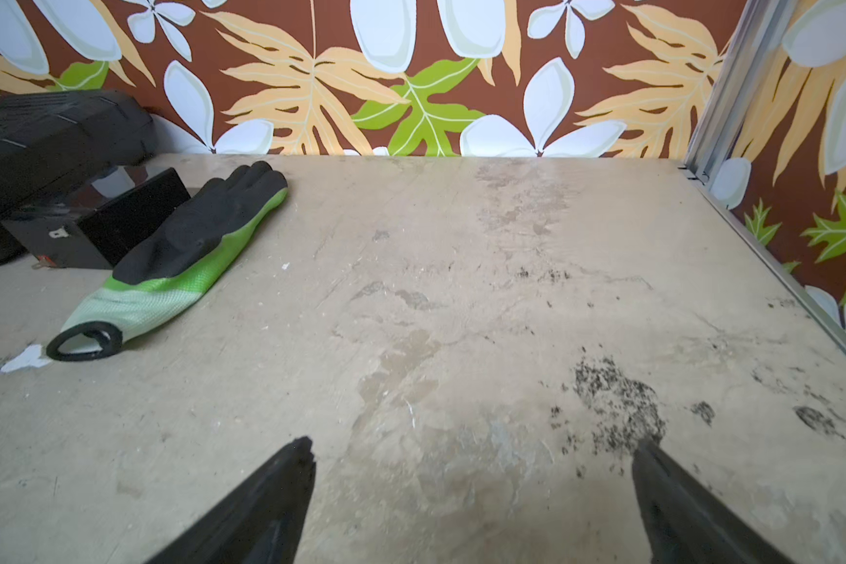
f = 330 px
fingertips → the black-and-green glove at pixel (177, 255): 0.31 meters
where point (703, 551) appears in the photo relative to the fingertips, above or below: below
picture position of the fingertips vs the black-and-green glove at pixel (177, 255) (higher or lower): lower
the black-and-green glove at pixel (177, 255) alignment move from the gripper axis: 0.24 meters left; 0.02 meters down
